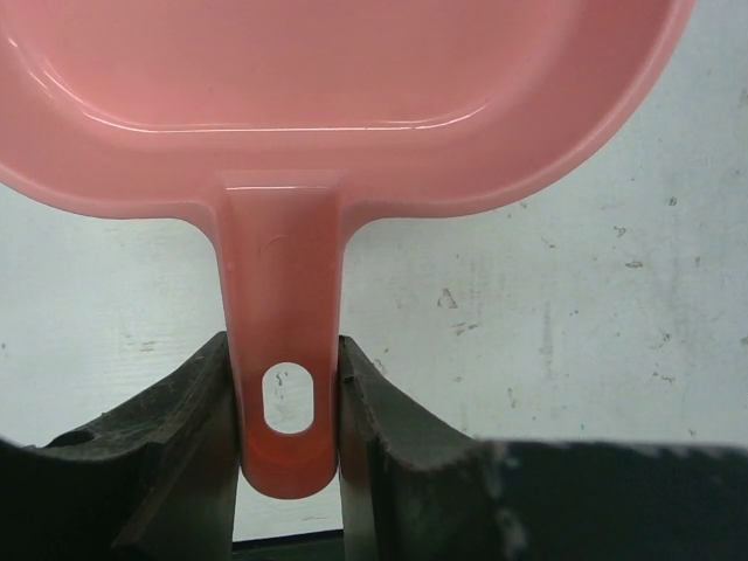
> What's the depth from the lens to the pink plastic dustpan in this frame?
11.5 centimetres.
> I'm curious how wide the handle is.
2.4 centimetres.
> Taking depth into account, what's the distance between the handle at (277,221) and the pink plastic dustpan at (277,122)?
2.9 centimetres.
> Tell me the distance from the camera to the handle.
10.0 centimetres.
